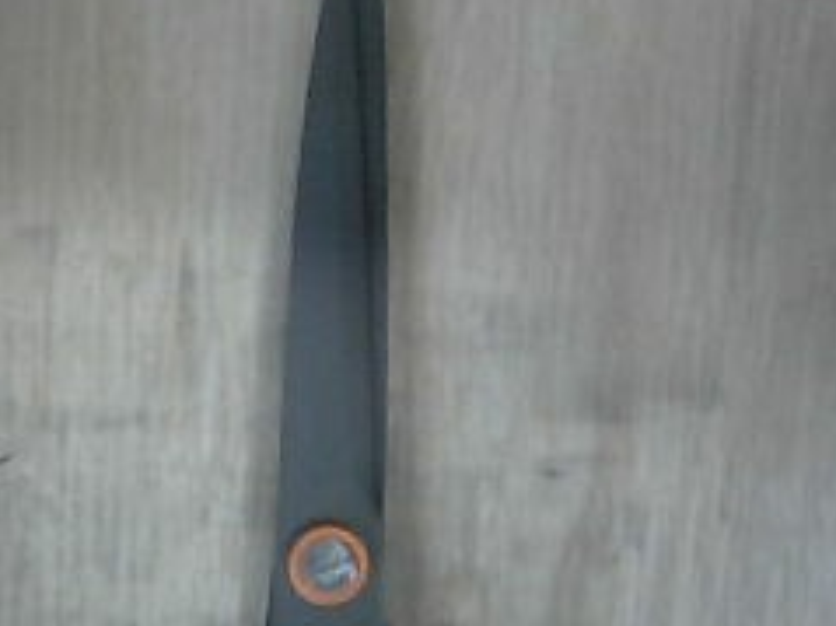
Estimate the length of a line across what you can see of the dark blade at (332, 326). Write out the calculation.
True size ~ 1.2 cm
Opposite edges: (290, 327), (384, 326)
Size in the image = sqrt((384 - 290)**2 + (327 - 326)**2) = 94 px
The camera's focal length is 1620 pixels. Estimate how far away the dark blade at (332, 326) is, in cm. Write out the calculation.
Distance = focal length * true size / size in the image = 1620 * 1.2 / 94 = 20.7 cm
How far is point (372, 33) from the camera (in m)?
0.204
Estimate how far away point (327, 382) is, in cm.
21.0
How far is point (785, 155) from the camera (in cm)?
21.3
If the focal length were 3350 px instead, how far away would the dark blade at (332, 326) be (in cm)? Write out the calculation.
Distance = focal length * true size / size in the image = 3350 * 1.2 / 94 = 42.8 cm
